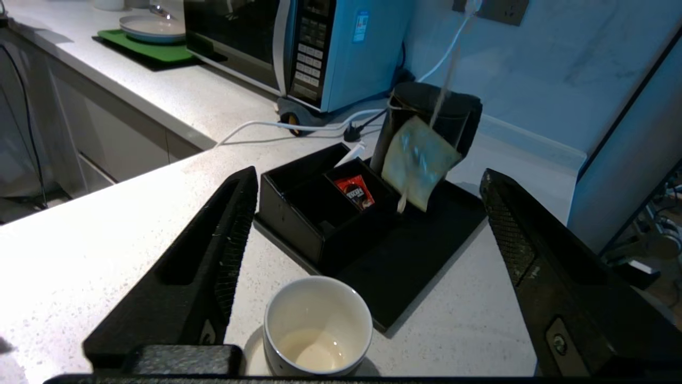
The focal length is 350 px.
<question>How far off is the cup at x=317, y=326 from whoever took this picture, in centimeters?</question>
<answer>31.3 centimeters.</answer>
<question>What's the camera's distance to the little pale liquid at x=311, y=349, in centimeters?</question>
<answer>30.7 centimeters.</answer>
<question>Tell me if the grey-green sachet at x=418, y=160 is farther away than the point at x=524, y=117. Write 1 for yes and 0 for no.</question>
<answer>0</answer>
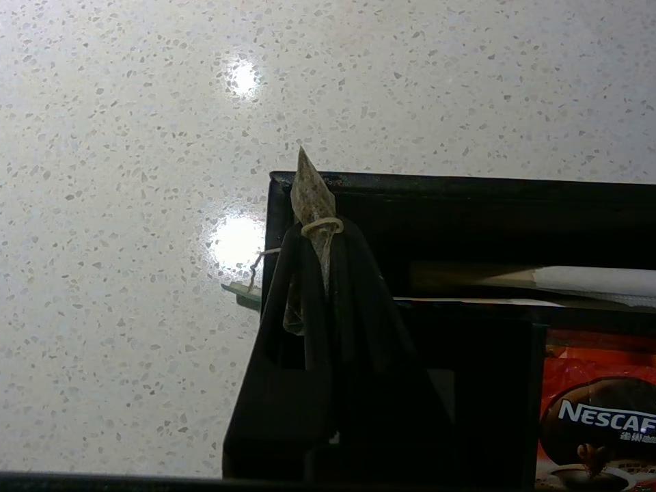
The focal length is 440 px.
<question>How far off is the point at x=31, y=193 from whoever took this picture, in centimeters?</question>
<answer>22.1 centimeters.</answer>
<question>What's the camera's distance to the point at x=552, y=462, in centimeters?</question>
<answer>17.2 centimeters.</answer>
